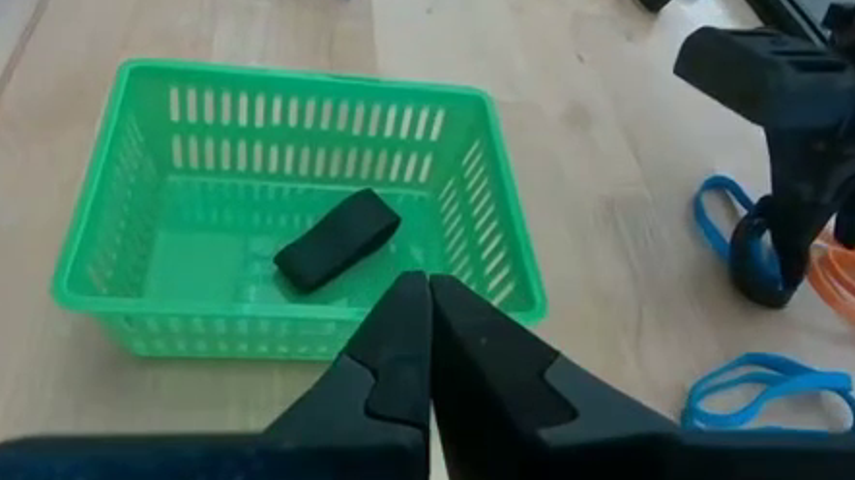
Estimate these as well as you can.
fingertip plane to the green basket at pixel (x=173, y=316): 0.062 metres
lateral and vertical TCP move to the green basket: left: 0.068 metres, down: 0.042 metres
